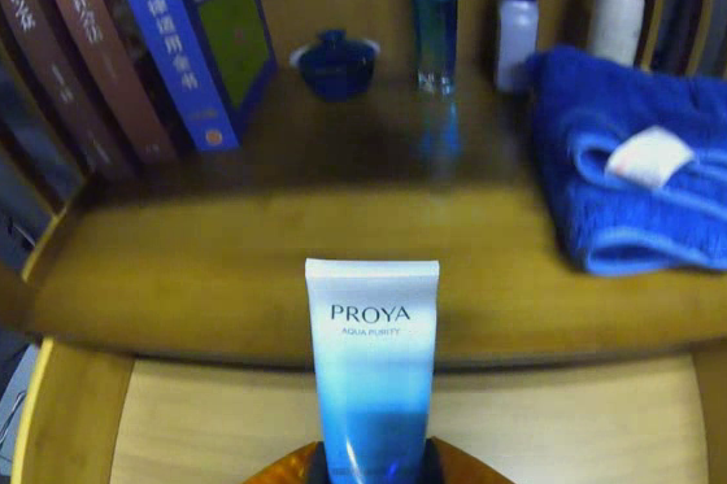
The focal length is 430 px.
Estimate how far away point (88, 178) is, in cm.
28.8
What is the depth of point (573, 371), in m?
0.291
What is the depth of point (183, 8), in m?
0.197
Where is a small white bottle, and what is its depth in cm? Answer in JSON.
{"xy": [519, 9], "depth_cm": 24.8}
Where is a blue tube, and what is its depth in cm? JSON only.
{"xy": [370, 295], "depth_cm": 11.8}
